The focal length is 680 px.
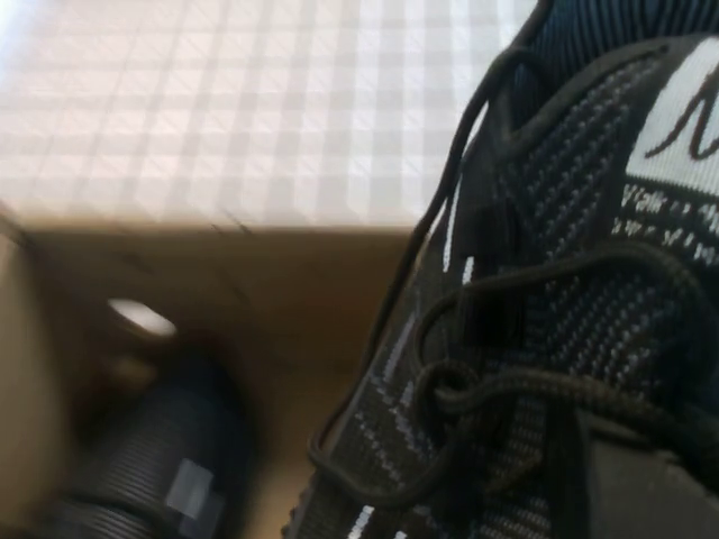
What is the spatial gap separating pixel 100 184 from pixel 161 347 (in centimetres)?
21.5

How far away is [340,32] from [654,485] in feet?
2.02

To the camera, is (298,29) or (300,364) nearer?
(300,364)

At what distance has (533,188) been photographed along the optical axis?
137 mm

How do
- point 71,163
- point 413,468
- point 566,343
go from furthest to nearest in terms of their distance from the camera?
point 71,163, point 413,468, point 566,343

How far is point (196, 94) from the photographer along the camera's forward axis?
604 mm

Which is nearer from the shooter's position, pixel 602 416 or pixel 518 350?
pixel 602 416

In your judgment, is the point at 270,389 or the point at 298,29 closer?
the point at 270,389

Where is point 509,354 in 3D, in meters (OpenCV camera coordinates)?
(0.030, 0.014, 0.135)

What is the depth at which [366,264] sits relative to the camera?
12.48 inches

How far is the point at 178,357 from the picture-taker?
0.39 metres

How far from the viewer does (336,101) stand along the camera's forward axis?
0.57 m

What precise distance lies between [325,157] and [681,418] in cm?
46.7

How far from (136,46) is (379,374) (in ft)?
1.96

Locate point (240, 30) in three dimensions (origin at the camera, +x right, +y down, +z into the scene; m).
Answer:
(-0.109, -0.242, 0.652)

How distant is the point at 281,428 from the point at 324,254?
136 millimetres

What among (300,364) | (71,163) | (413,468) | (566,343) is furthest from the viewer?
(71,163)

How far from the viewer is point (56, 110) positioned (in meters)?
0.62

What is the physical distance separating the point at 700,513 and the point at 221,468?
0.31m

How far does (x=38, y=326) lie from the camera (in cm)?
34.5

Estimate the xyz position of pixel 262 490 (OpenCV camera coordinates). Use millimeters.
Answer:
(-51, 112, 373)

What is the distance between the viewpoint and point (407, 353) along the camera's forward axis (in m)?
0.15

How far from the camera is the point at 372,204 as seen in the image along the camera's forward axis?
0.50 m
